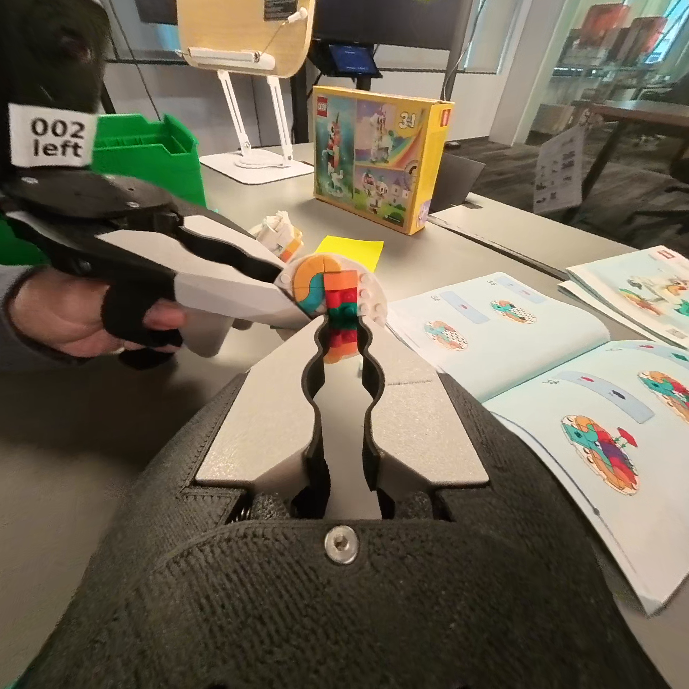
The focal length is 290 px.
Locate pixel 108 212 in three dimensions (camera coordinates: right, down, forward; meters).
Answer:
(-0.113, -0.063, 0.139)

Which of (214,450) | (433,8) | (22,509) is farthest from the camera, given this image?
(433,8)

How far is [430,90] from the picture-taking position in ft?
11.174

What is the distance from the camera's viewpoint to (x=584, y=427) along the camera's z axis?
169mm

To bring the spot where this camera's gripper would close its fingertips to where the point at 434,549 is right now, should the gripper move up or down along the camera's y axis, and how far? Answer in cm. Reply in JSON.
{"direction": "down", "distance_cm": 4.9}

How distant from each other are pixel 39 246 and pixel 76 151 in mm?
73

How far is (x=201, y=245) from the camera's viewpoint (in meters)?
0.161

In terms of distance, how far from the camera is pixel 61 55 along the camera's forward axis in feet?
0.403

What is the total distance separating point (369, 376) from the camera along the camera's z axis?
0.345 feet

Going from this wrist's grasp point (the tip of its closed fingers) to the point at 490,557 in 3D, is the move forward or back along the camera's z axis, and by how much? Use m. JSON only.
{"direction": "back", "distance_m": 0.105}

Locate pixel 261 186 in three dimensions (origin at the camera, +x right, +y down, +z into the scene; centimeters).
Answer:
(-15.0, -28.6, 52.2)

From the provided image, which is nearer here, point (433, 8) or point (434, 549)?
point (434, 549)

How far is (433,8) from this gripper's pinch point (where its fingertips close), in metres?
2.201

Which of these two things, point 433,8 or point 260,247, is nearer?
point 260,247

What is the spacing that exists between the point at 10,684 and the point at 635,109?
248.2 centimetres

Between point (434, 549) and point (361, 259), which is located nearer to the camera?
point (434, 549)

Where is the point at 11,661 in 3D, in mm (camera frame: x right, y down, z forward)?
(-130, 124, 113)

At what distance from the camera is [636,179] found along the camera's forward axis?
3.204m

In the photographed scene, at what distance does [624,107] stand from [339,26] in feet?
4.921

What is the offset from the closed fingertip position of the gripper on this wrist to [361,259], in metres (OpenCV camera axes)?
(0.021, -0.088, 0.194)

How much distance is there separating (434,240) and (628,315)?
0.221 m

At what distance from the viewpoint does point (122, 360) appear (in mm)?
214

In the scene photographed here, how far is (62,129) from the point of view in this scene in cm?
14.3

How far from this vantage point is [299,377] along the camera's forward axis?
3.70 inches

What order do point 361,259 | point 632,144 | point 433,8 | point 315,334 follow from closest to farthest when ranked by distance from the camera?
point 315,334 < point 361,259 < point 433,8 < point 632,144

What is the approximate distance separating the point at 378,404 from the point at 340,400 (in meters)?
0.123

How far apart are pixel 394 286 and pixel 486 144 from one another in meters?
5.198
